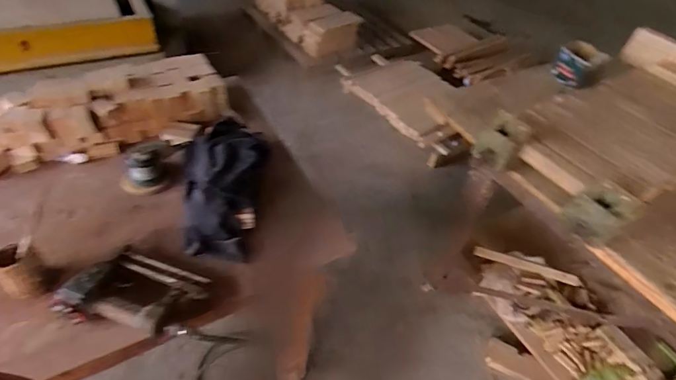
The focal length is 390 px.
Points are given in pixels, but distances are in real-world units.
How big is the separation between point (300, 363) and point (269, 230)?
0.709 meters

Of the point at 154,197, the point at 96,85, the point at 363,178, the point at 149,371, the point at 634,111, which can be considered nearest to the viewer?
the point at 154,197

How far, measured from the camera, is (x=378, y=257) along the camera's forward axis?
1700 mm

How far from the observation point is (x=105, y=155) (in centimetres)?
100.2

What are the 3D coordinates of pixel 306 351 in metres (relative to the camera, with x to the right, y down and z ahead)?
(-0.112, 0.573, 1.401)

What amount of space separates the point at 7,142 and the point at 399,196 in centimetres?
152.9

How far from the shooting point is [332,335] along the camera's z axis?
1.482 meters

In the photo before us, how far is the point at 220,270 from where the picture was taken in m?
0.820

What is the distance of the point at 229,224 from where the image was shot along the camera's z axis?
2.776 ft

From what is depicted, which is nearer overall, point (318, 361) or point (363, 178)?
point (318, 361)

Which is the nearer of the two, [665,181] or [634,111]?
[665,181]

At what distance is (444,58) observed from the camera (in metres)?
2.623

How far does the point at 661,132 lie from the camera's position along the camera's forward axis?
1.131 m

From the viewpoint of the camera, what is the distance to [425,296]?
5.292ft

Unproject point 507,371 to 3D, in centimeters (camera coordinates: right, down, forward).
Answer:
(62.4, 66.7, 145.2)

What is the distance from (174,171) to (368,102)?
1.559 m

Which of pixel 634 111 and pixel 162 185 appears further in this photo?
pixel 634 111

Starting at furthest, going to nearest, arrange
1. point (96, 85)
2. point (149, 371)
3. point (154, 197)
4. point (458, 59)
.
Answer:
point (458, 59) → point (149, 371) → point (96, 85) → point (154, 197)

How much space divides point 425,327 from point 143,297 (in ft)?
3.702

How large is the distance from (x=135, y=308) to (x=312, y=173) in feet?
4.973

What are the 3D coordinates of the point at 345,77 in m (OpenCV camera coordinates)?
(0.047, -0.692, 2.413)

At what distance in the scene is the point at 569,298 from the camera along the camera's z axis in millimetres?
1461

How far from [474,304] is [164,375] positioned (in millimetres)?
1206
